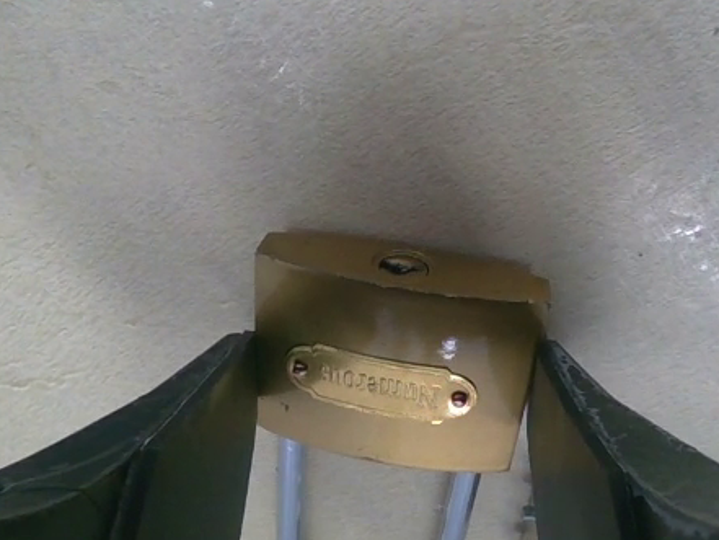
**Question:** How far is the spot at <636, 449> from where the picture was taken in centimetres?
**Answer:** In camera coordinates, the spot at <636, 449> has a depth of 8.4 centimeters.

**Question:** Is the distance from the camera to the spot at <83, 141> greater than the distance to the spot at <400, 509>? True or false?
**Answer:** False

**Question:** the spot at <579, 397> or the spot at <374, 263> nearer to camera
**Answer:** The spot at <579, 397> and the spot at <374, 263> differ in depth, and the closer of them is the spot at <579, 397>.

**Question:** What distance is there between the spot at <374, 263> and the spot at <579, 397> in centimetres?
**Answer:** The segment joining the spot at <374, 263> and the spot at <579, 397> has a length of 4.6 centimeters.

**Question:** What's the range from the camera to the spot at <126, 177> in centimetres?
**Answer:** The distance from the camera to the spot at <126, 177> comes out to 14.9 centimeters.

